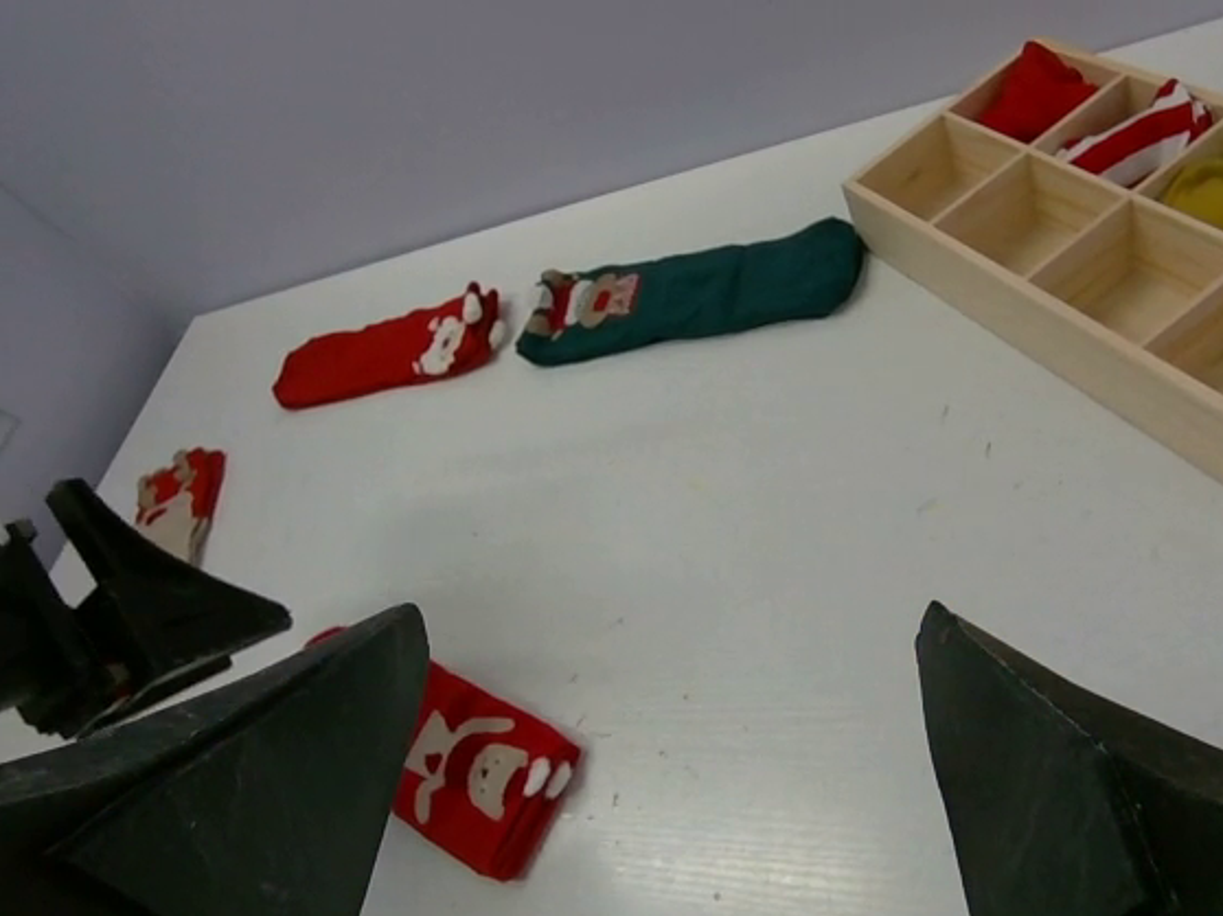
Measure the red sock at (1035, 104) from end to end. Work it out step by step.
Physical span ≈ 5.3 cm
Opposite edges: (1012, 137), (1064, 63)
Span in the image = √((1064 − 1012)² + (137 − 63)²) = 90 px
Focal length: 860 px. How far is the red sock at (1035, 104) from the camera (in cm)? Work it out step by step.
Depth = focal length × physical span ÷ span in the image = 860 × 5.3 ÷ 90 = 50.6 cm
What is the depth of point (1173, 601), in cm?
38.6
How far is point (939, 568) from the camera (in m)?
0.440
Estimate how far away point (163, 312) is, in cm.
96.0
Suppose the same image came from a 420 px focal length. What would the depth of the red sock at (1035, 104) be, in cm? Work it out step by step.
Depth = focal length × physical span ÷ span in the image = 420 × 5.3 ÷ 90 = 24.7 cm
